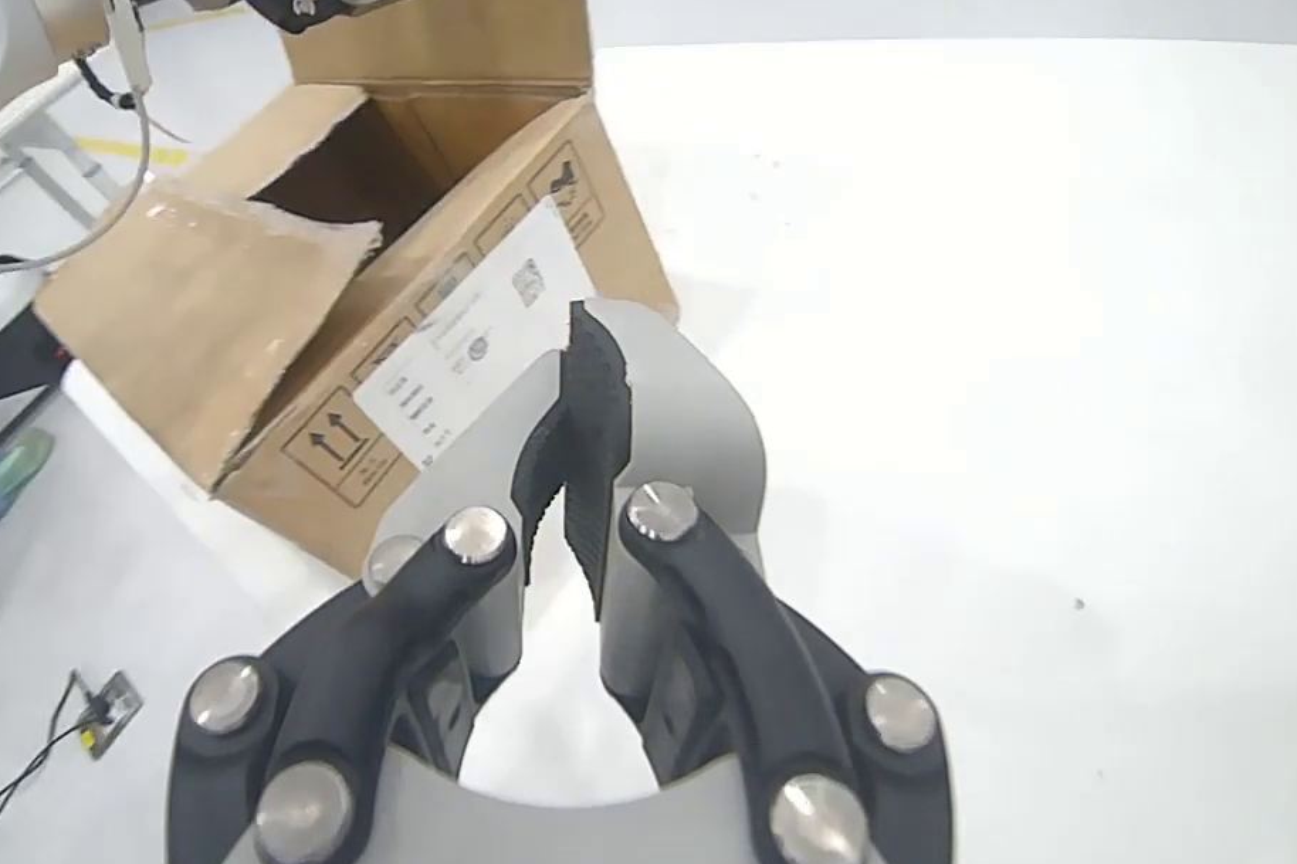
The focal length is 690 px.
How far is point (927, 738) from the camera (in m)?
0.068
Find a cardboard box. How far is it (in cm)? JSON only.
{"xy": [234, 311], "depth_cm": 30.0}
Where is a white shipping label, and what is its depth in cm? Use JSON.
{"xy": [505, 317], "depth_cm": 31.5}
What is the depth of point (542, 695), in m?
0.316
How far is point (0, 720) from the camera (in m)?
1.251
